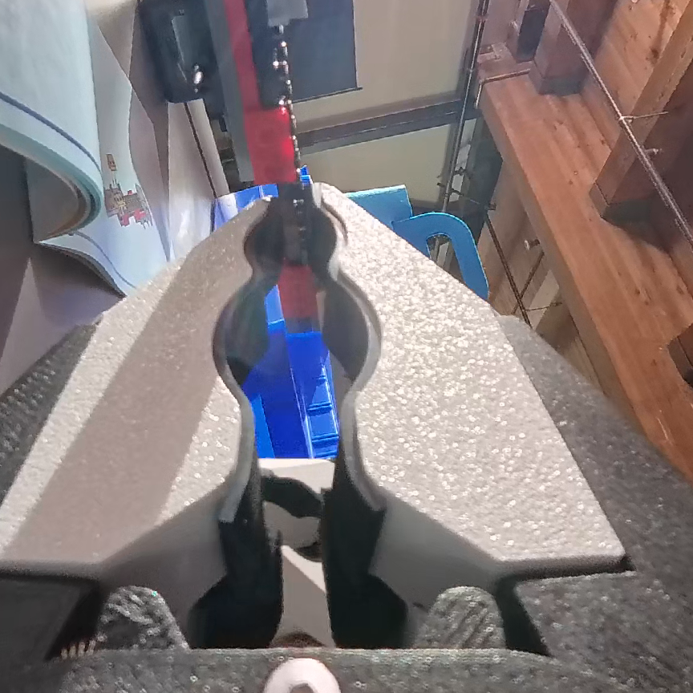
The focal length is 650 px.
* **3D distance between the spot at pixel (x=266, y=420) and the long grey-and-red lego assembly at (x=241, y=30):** 385 mm.
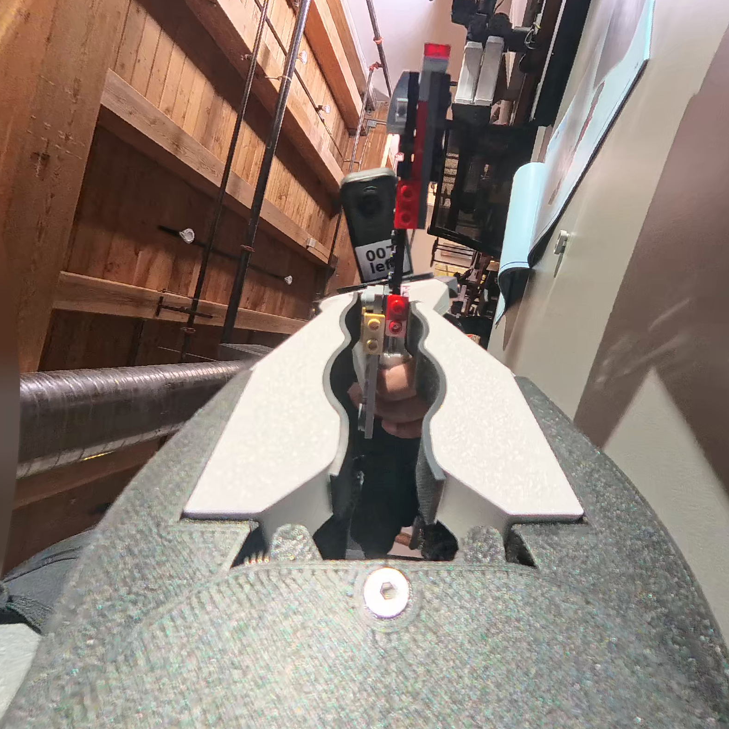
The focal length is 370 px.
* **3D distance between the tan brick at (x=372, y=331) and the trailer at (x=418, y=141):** 68 mm.
